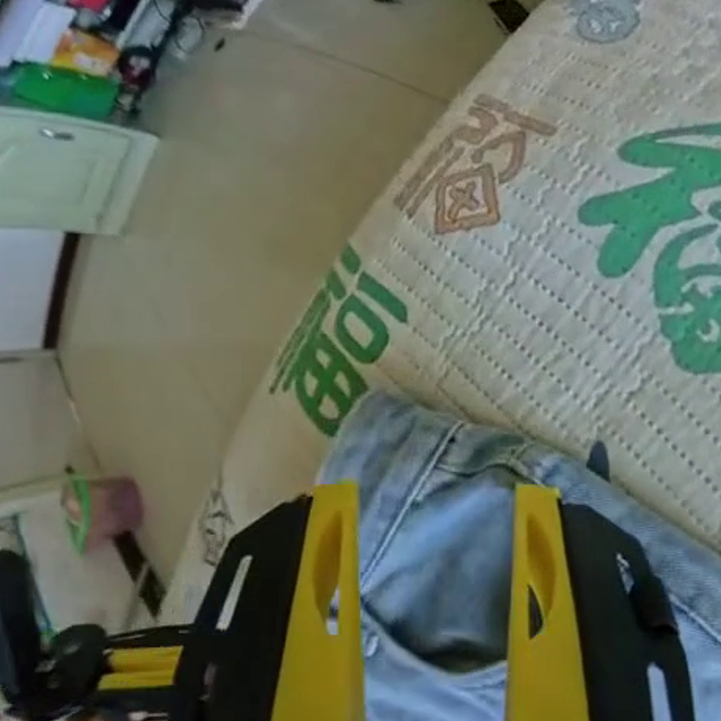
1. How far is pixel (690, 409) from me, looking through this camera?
Roughly 14.6 centimeters
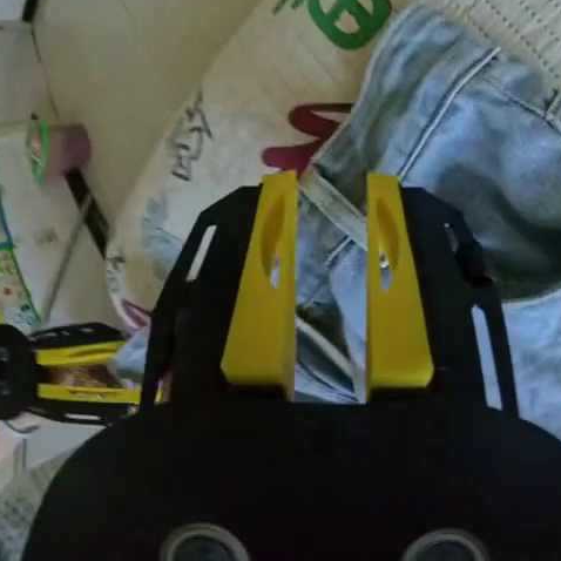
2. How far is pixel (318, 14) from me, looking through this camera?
Roughly 16.4 centimeters
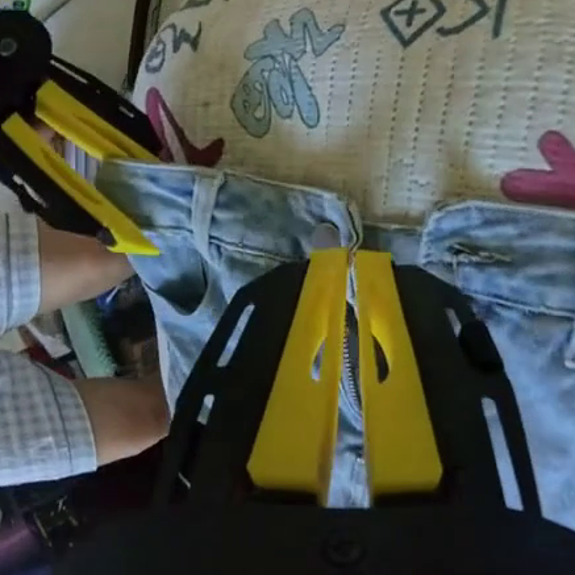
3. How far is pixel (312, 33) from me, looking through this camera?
Roughly 20.6 centimeters
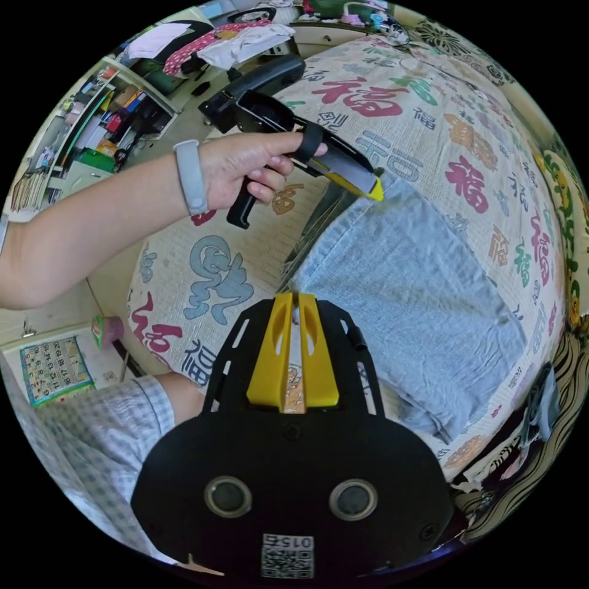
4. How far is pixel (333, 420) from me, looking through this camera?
Roughly 4.8 centimeters
